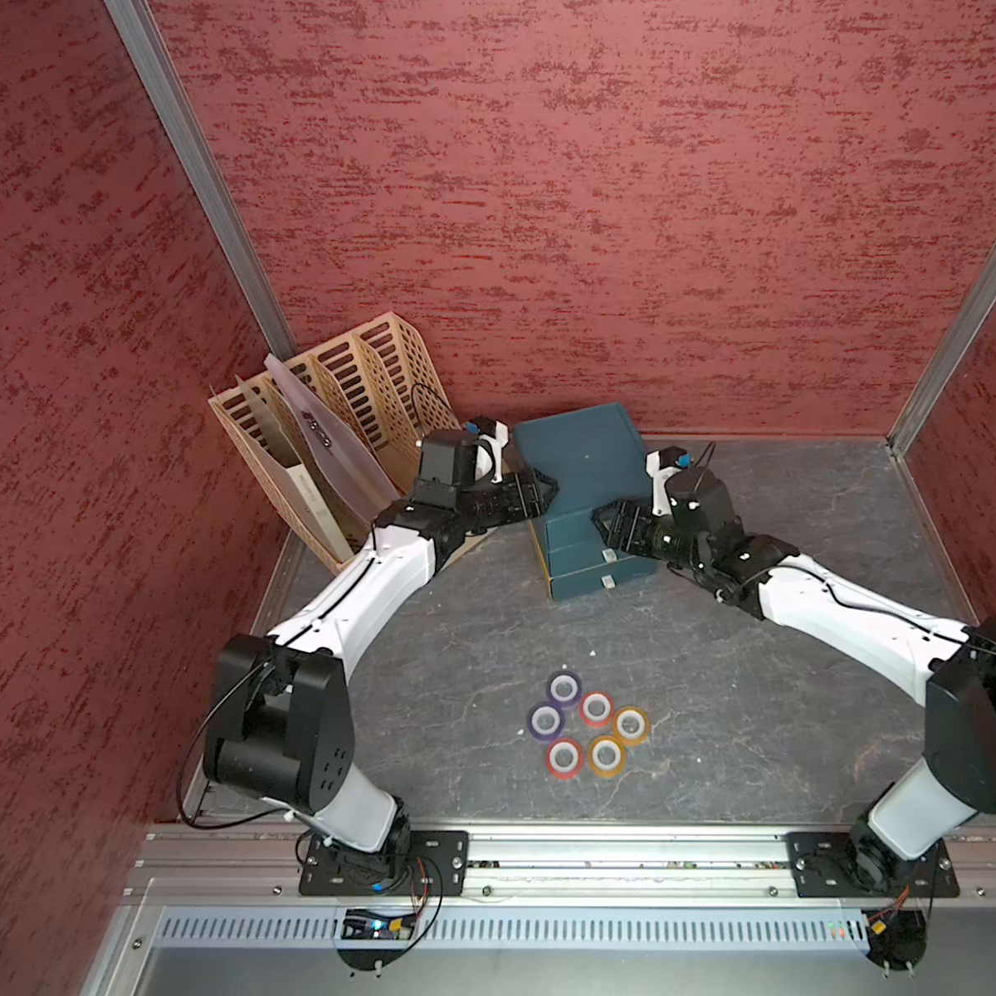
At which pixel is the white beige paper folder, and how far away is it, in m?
(289, 457), 0.786 m
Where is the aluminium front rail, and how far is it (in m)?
(584, 869), 0.768 m
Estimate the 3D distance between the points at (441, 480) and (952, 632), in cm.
51.1
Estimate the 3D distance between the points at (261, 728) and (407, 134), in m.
0.77
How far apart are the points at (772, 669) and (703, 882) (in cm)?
31.4
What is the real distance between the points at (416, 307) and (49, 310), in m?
0.51
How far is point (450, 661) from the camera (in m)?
0.93
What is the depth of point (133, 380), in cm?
74.7
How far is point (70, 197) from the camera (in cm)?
65.2
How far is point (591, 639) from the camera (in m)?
0.96
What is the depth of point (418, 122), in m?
0.81
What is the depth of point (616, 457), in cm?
90.2
